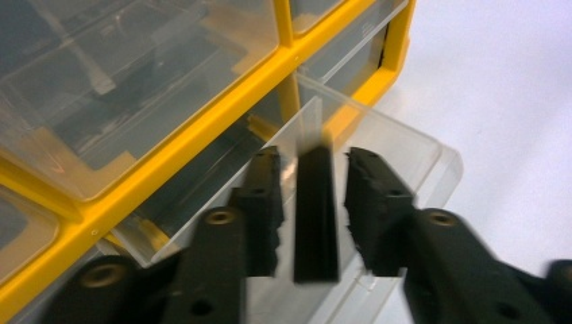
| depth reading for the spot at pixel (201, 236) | 0.065 metres |
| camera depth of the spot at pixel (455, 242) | 0.062 metres |
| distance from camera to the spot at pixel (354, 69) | 0.227 metres |
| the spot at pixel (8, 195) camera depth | 0.088 metres |
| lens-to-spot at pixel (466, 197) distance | 0.221 metres |
